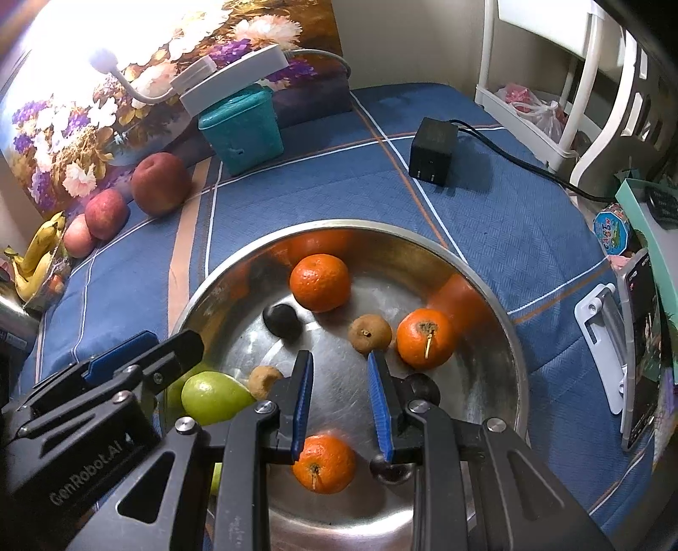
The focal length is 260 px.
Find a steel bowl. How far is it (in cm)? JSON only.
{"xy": [401, 272], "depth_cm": 17.3}
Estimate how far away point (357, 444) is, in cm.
14.4
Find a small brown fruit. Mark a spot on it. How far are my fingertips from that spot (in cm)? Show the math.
Where the fingertips would meet: at (340, 362), depth: about 12.9 cm
Small brown fruit: at (370, 333), depth: about 15.0 cm
Ahead = object depth - fingertip depth = 15.0 - 12.9 = 2.1 cm
Right of the fingertips: about 1.8 cm
Down from the fingertips: about -1.2 cm
Straight-line distance = sqrt(ahead^2 + right^2 + down^2) = sqrt(2.1^2 + 1.8^2 + (-1.2)^2) = 3.0 cm
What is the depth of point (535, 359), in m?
0.144
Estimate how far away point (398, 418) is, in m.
0.072
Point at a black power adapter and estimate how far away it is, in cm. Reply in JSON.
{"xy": [434, 142], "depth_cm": 19.1}
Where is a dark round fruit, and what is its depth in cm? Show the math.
Position in the image: (281, 320)
Edges: (273, 305), (291, 340)
Span in pixels = sqrt((291 - 273)^2 + (340 - 305)^2) = 39 px
Physical span: about 2.8 cm
Distance = focal length * physical span / span in pixels = 260 * 2.8 / 39 = 18.7 cm
